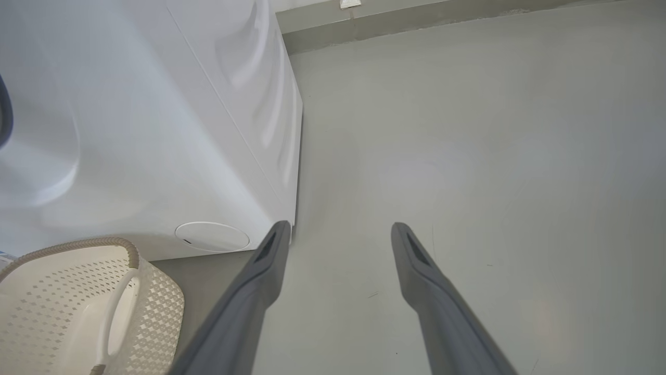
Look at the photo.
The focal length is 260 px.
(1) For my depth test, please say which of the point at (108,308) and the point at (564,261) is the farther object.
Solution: the point at (564,261)
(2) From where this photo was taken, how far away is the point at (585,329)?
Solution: ~11.3 inches
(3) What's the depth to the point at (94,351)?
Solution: ~15.7 inches
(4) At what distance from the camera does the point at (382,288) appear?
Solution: ~14.4 inches
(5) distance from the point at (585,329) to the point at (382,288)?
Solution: ~9.6 inches
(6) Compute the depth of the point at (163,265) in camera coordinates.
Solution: ~17.8 inches
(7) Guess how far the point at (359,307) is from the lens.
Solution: ~14.0 inches
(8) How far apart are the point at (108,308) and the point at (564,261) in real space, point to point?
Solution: ~22.2 inches
